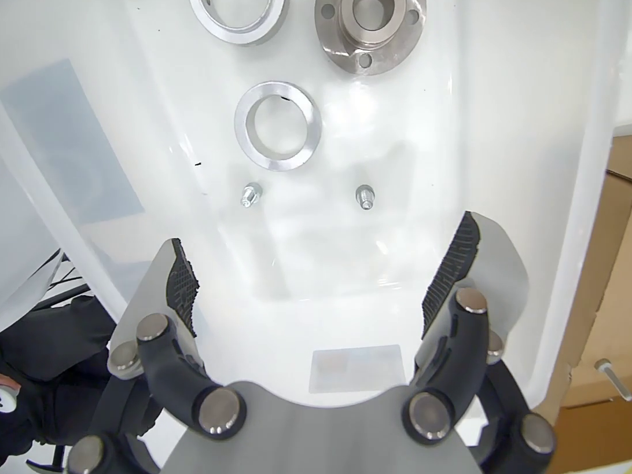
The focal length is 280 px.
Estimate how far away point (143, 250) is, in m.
0.227
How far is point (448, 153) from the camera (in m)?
0.174
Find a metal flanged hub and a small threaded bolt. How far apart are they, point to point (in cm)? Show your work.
Metal flanged hub: at (373, 43), depth ~ 13.1 cm
Small threaded bolt: at (366, 196), depth ~ 18.1 cm
Offset across the image ~ 6.9 cm
Depth offset = 18.1 - 13.1 = 5.0 cm
Total distance = sqrt(offset across the image**2 + depth offset**2) = sqrt(6.9**2 + 5.0**2) = 8.5 cm
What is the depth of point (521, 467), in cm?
5.8
